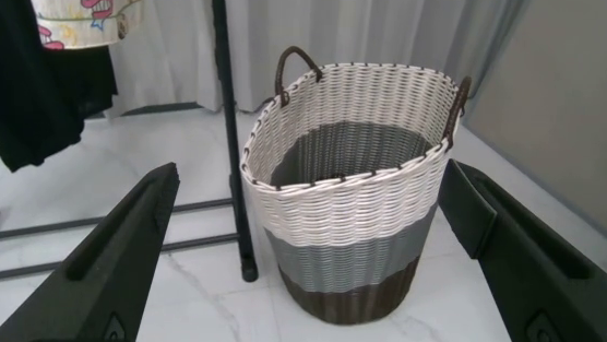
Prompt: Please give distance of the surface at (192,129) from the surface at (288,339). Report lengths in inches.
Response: 35.9

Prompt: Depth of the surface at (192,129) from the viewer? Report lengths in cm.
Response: 137.4

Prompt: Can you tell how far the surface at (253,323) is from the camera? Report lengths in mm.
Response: 776

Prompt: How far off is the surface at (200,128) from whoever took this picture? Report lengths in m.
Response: 1.379

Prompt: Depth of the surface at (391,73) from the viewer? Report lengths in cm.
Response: 81.8

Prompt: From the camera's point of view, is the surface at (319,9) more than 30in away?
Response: yes

